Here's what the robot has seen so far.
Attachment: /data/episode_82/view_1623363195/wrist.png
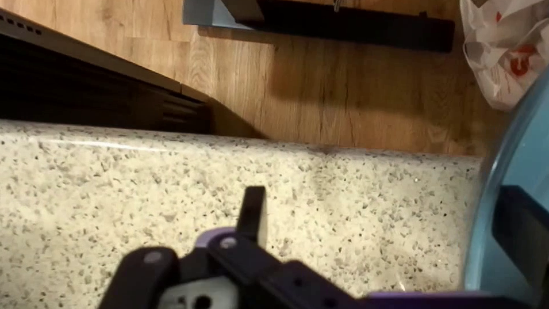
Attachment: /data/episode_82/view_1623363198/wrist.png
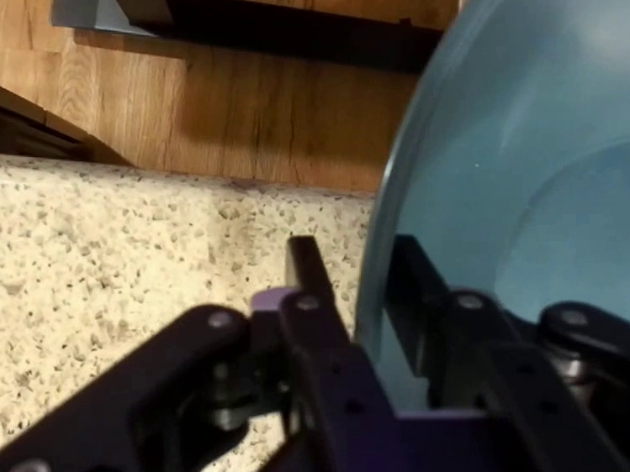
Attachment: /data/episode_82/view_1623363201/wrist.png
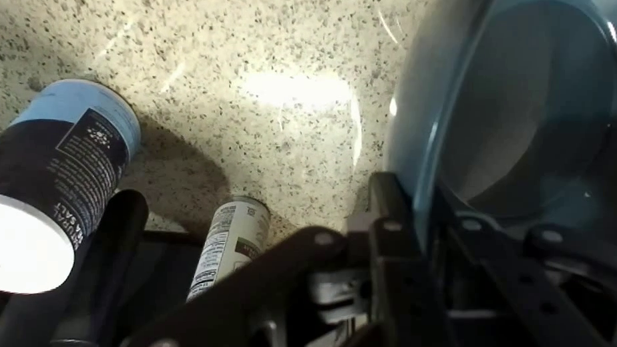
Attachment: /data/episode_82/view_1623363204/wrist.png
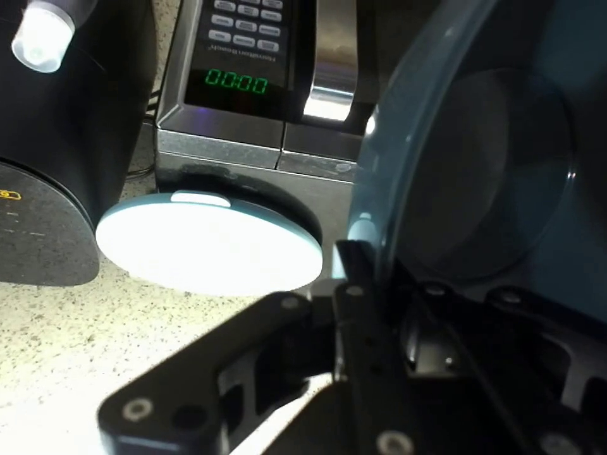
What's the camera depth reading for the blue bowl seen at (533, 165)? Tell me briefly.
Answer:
In this image, the depth of the blue bowl seen at (533, 165) is roughly 0.223 m.
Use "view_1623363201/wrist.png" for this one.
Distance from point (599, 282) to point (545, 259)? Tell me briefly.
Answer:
The direct distance between point (545, 259) and point (599, 282) works out to 0.012 m.
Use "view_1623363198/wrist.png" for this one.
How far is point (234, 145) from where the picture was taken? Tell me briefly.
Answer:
From the lens, point (234, 145) is about 1.093 m away.
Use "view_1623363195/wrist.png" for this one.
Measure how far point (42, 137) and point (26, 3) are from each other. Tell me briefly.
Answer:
Measured in 3D, the distance from point (42, 137) to point (26, 3) is 1.077 m.
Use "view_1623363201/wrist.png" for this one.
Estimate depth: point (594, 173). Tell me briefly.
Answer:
Point (594, 173) is at a depth of 0.239 m.
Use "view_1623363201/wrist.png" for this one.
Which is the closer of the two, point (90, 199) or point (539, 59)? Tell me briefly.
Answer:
Comparing point (90, 199) with point (539, 59), the nearer to the camera is point (539, 59).
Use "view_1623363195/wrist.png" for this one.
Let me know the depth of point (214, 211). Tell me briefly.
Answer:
In camera coordinates, point (214, 211) has a depth of 0.291 m.
